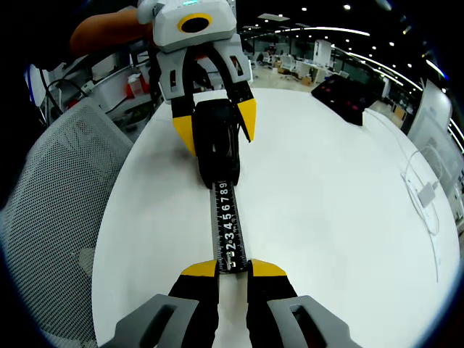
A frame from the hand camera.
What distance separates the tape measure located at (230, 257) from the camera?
Approx. 4.6 inches.
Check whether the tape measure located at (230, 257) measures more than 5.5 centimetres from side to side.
No.
